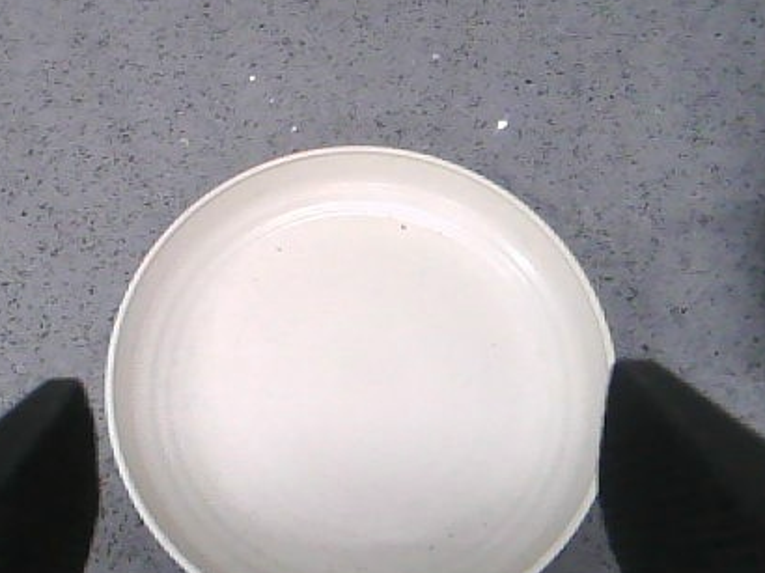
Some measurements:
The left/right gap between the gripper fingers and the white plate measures 0.012 m right.
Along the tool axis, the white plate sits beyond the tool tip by 0.223 m.
